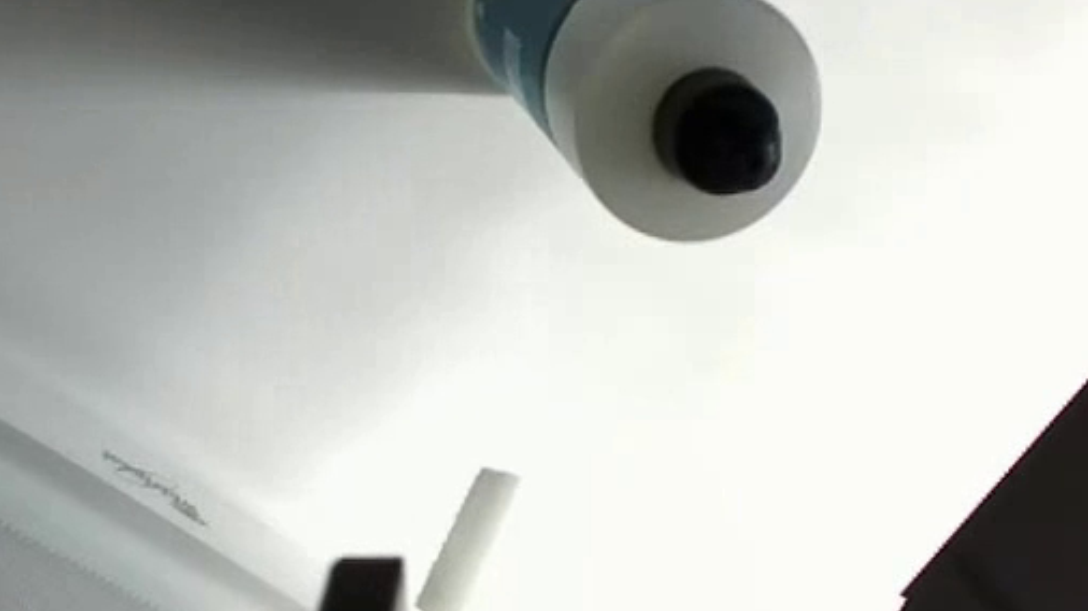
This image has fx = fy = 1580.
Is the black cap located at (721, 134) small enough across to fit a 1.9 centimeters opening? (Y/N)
N
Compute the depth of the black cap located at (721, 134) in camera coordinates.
356 millimeters
